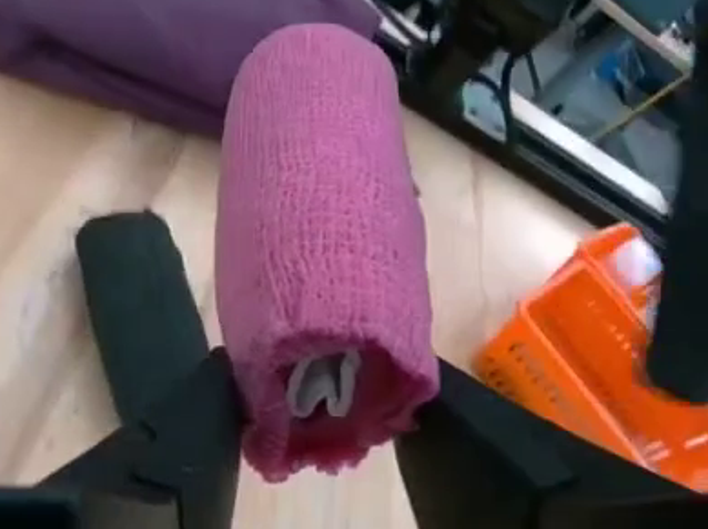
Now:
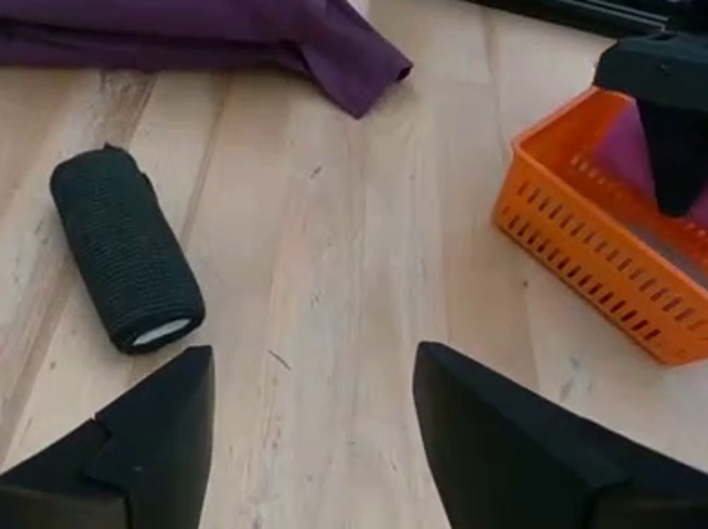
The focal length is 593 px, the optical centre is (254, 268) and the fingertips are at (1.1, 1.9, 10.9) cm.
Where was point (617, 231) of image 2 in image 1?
[588, 403]
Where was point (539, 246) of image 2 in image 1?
[516, 399]
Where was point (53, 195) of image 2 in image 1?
[78, 247]
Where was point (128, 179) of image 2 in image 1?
[165, 253]
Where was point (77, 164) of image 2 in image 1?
[113, 223]
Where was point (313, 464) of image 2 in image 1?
out of view
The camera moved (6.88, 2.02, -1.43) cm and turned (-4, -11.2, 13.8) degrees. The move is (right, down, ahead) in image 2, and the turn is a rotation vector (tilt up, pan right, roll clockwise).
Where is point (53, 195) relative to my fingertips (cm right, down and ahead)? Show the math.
Same point in image 1: (78, 247)
Lens distortion: small
With the camera's turn undone = (78, 247) rotated by (4, 11.2, -13.8) degrees = (193, 235)
Disparity in x = 193 - 53 = 140 px
Pixels from centre = 193 - 254 = -61 px
Depth = (focal length · move right - pixels from centre · move ahead) / disparity = (593 · 6.88 - (-61) · (-1.43)) / 140 = (4079.84 - 87.23) / 140 = 3992.61 / 140 = 28.5 cm
Right of the camera = (x - centre x) · depth / focal length = (53 - 254) · 28.5 / 593 = -9.7 cm
Down from the camera = (y - centre y) · depth / focal length = (195 - 268) · 28.5 / 593 = -3.5 cm
Offset = (right, down, depth) - fingertips = (-9.7, -3.5, 28.5) - (1.1, 1.9, 10.9) = (-10.8, -5.4, 17.6) cm
Would closing now pinch that exact spot? no
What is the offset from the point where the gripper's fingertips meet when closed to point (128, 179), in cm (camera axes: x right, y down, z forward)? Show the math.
Same point in image 1: (165, 253)
Lens distortion: small
With the camera's turn undone = (165, 253) rotated by (4, 11.2, -13.8) degrees = (274, 220)
Disparity in x = 274 - 128 = 146 px
Pixels from centre = 274 - 254 = 20 px
Depth = (focal length · move right - pixels from centre · move ahead) / disparity = (593 · 6.88 - 20 · (-1.43)) / 146 = (4079.84 - (-28.6)) / 146 = 4108.44 / 146 = 28.1 cm
Right of the camera = (x - centre x) · depth / focal length = (128 - 254) · 28.1 / 593 = -6.0 cm
Down from the camera = (y - centre y) · depth / focal length = (179 - 268) · 28.1 / 593 = -4.2 cm
Offset = (right, down, depth) - fingertips = (-6.0, -4.2, 28.1) - (1.1, 1.9, 10.9) = (-7.1, -6.1, 17.2) cm
Would closing now pinch that exact spot? no
